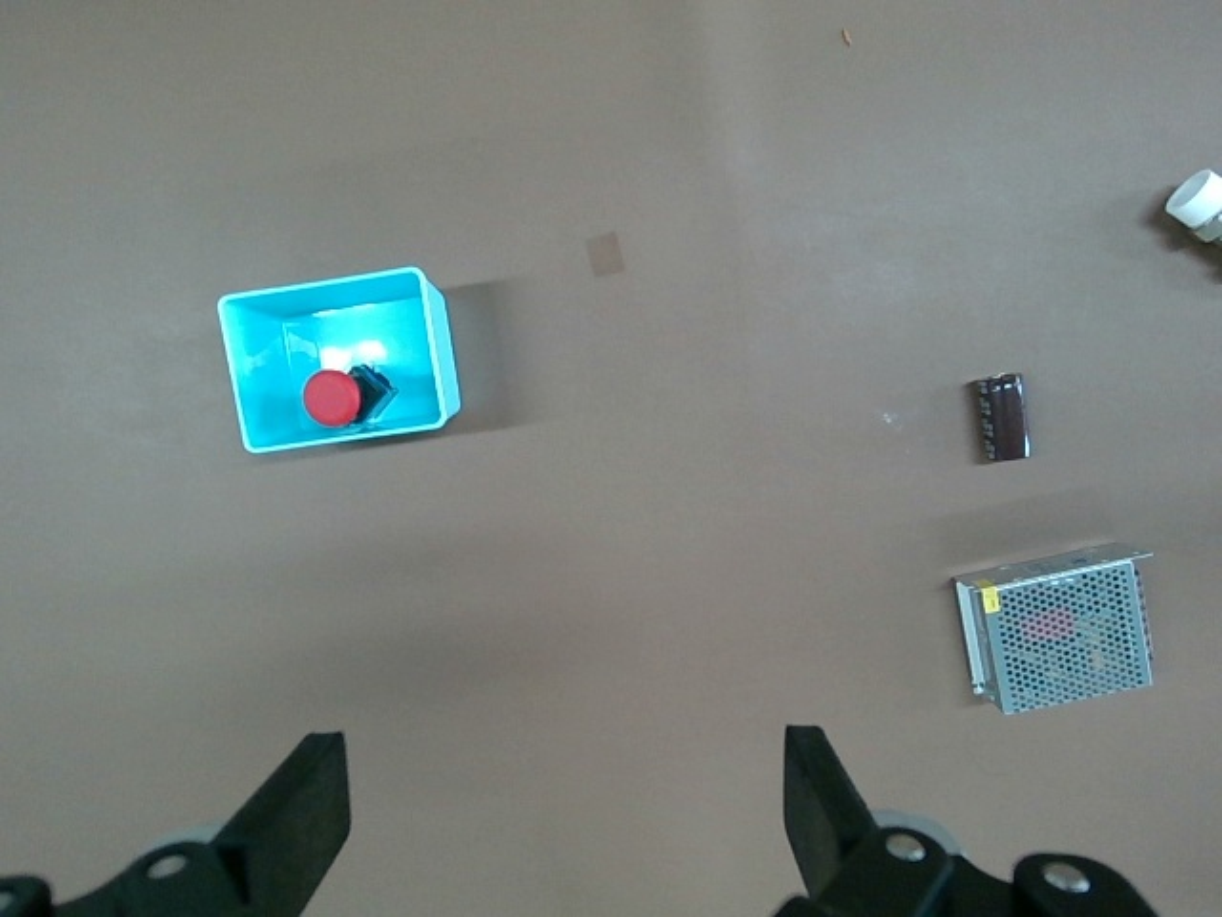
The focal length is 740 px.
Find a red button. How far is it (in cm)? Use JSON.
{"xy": [333, 392], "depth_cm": 49.4}
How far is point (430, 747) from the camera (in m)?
0.601
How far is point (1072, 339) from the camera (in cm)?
54.3
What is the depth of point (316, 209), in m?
0.557
